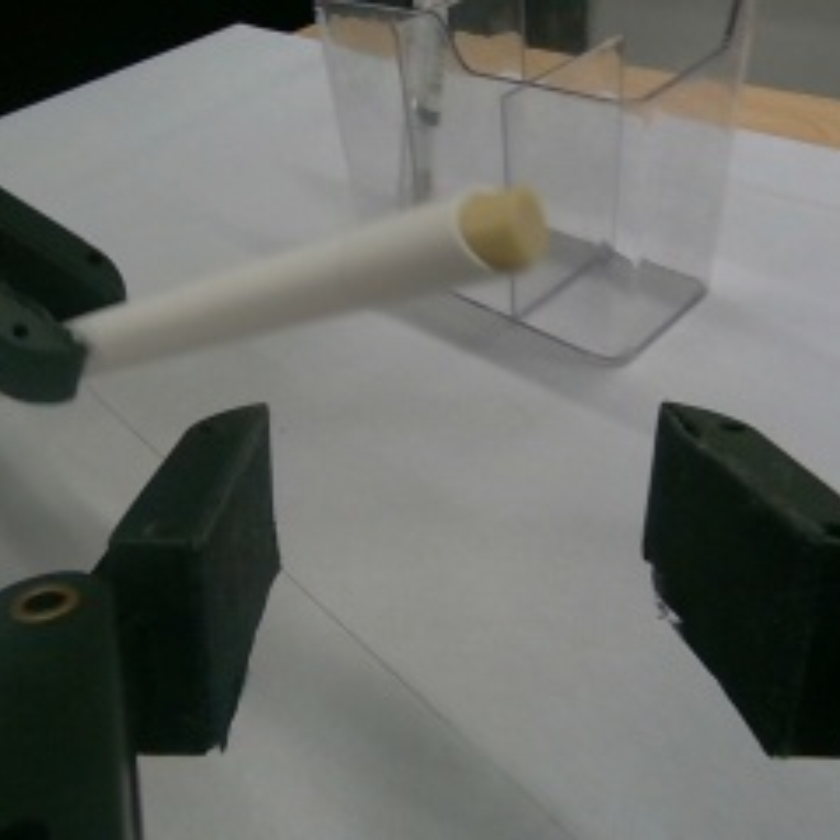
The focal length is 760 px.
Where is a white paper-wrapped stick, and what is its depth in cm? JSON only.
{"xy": [470, 236], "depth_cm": 10.4}
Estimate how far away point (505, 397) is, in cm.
24.3
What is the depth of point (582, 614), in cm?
18.3
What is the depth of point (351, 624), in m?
0.190
